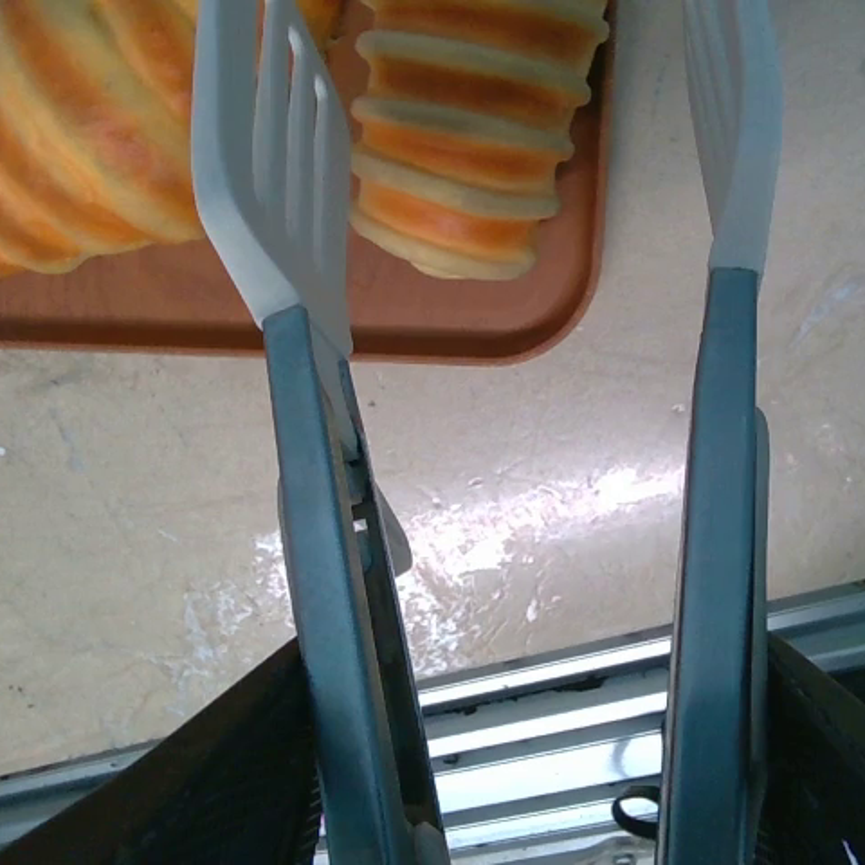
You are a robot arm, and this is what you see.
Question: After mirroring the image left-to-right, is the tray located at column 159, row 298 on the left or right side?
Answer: right

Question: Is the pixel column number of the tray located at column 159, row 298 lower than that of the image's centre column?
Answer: yes

